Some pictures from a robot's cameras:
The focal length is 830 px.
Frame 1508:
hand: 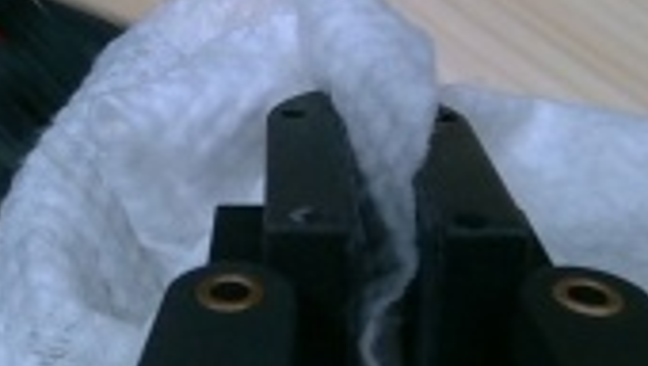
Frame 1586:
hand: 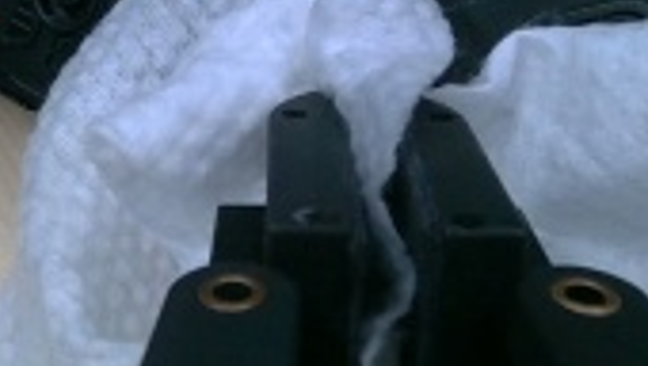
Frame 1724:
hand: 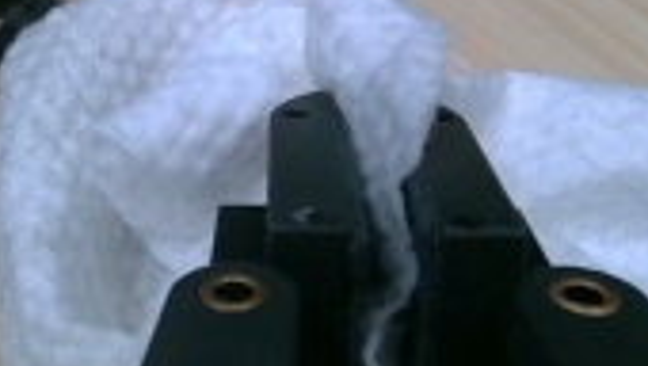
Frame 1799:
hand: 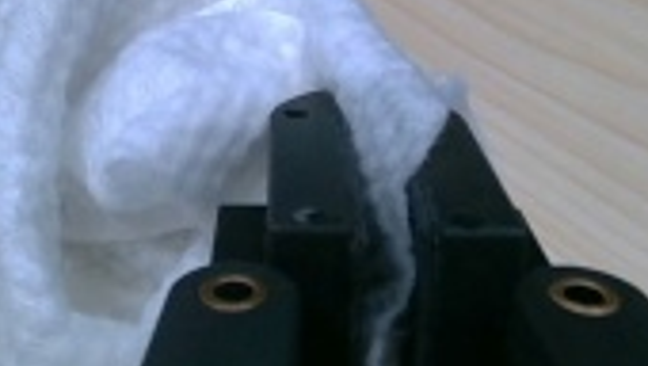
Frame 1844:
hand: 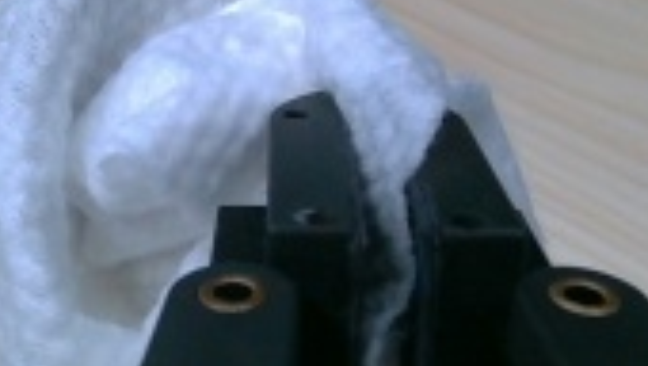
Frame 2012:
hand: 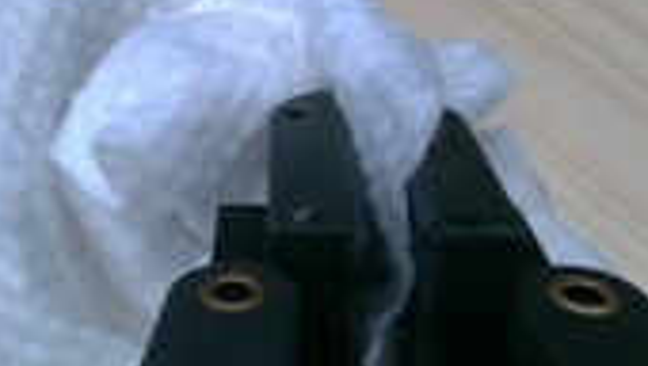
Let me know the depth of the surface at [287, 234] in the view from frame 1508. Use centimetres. I'd estimate 7.1 centimeters.
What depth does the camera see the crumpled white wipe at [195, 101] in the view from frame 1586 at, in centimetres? Somewhere near 9.1 centimeters.
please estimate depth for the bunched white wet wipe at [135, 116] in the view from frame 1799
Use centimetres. 9.4 centimeters or so.
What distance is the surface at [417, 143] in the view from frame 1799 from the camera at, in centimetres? 9.1 centimeters.
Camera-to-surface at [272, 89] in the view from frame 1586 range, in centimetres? The camera is 9.2 centimeters from the surface at [272, 89] in the view from frame 1586.
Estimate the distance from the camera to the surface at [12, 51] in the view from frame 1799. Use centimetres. The surface at [12, 51] in the view from frame 1799 sits about 9.5 centimeters away.
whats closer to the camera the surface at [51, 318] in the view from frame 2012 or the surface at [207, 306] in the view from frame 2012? The surface at [207, 306] in the view from frame 2012 is nearer.
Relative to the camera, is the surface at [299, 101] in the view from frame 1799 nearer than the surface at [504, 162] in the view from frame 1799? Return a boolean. true
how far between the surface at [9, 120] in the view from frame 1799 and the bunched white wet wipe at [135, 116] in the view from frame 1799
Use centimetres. It's about 1.5 centimeters.
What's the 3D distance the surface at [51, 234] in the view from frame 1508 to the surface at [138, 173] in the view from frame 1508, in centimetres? Close to 1.2 centimeters.
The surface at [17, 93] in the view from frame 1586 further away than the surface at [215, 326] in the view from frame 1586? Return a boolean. true
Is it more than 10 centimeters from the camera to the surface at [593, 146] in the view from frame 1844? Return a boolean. true
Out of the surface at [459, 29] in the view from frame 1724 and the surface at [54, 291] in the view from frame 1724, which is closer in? The surface at [54, 291] in the view from frame 1724, it seems.
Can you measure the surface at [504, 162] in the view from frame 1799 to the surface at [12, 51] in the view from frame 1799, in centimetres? roughly 14.2 centimeters
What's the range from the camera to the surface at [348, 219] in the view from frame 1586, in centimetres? About 7.2 centimeters from the camera.
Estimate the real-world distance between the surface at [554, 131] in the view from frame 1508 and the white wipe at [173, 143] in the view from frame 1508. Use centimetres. Somewhere around 5.7 centimeters.
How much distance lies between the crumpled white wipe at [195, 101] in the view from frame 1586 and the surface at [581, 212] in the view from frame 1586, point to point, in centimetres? About 4.5 centimeters.
